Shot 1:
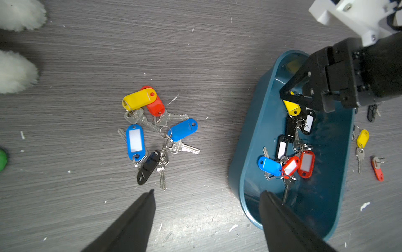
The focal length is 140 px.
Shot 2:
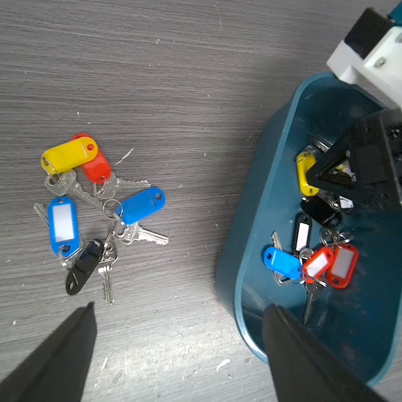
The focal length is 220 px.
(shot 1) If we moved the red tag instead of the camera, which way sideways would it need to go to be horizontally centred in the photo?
left
